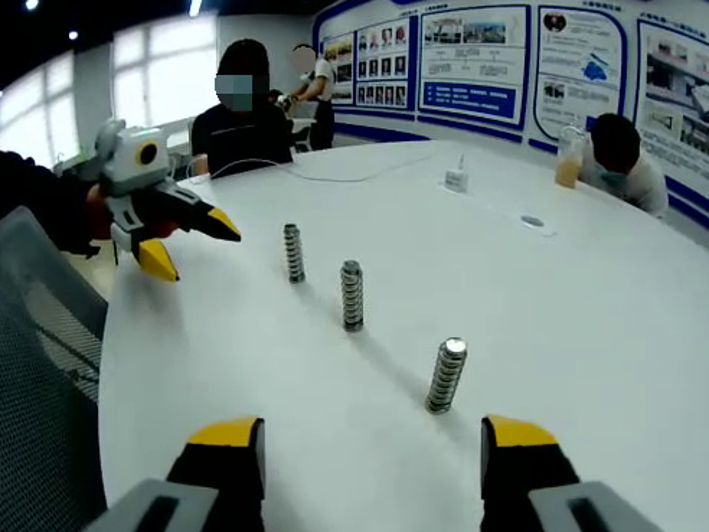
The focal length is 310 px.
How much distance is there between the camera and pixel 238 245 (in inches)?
14.46

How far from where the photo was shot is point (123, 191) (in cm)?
24.0

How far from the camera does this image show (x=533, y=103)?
1.680 m

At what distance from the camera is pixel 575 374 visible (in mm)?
181

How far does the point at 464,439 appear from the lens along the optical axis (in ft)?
0.500

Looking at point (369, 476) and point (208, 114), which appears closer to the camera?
point (369, 476)

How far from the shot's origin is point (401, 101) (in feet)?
9.335

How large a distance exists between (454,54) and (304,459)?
287.3 centimetres

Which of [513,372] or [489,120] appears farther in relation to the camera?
[489,120]

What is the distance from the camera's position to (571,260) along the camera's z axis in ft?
1.085

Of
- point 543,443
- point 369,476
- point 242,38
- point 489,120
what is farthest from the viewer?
point 242,38

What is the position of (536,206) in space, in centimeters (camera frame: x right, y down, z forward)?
(34.6, -11.7, 49.9)

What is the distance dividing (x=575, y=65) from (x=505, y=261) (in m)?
2.051

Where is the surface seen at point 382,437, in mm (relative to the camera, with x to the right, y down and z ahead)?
(15, 101, 158)

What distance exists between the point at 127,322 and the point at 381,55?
3.562m

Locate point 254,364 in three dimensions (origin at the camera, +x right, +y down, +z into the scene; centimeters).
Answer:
(-7.5, 7.1, 20.8)

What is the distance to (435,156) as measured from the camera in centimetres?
84.7

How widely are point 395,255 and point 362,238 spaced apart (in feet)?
0.183

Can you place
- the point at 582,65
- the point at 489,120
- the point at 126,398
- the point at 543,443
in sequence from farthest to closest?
the point at 489,120 → the point at 582,65 → the point at 126,398 → the point at 543,443

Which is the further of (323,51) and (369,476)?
(323,51)

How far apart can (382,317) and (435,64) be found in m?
2.870

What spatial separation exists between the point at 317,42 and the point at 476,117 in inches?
123.36

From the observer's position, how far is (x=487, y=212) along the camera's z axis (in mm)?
459
